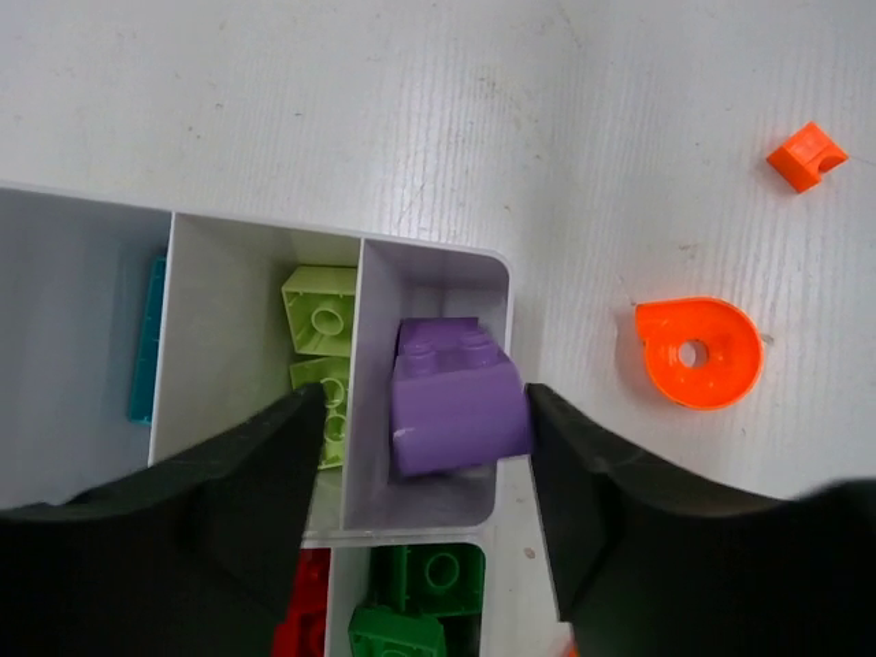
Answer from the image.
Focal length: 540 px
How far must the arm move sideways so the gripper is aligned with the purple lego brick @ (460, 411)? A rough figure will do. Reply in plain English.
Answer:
That's 1 centimeter right.
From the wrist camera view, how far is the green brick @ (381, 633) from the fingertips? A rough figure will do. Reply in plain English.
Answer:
I estimate 9 centimeters.
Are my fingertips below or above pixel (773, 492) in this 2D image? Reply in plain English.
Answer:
In the 2D image, the fingertips are above pixel (773, 492).
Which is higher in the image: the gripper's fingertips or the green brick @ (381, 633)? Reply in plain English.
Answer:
The gripper's fingertips are higher in the image.
